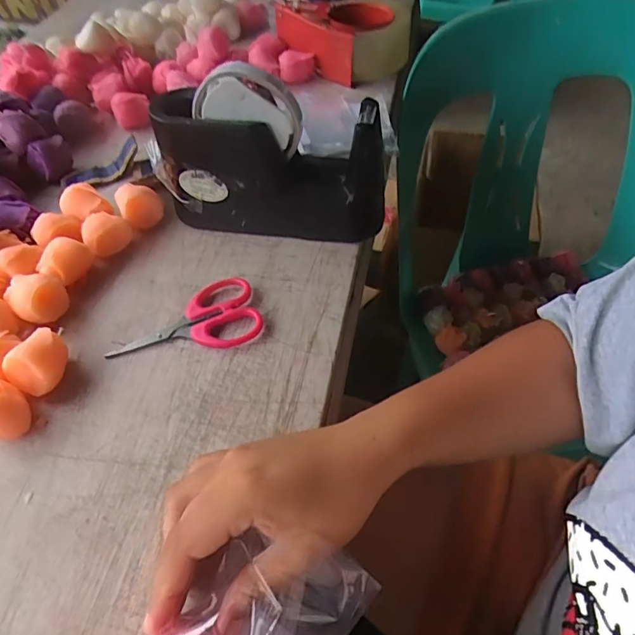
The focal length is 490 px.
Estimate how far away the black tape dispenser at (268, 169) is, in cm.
40.0
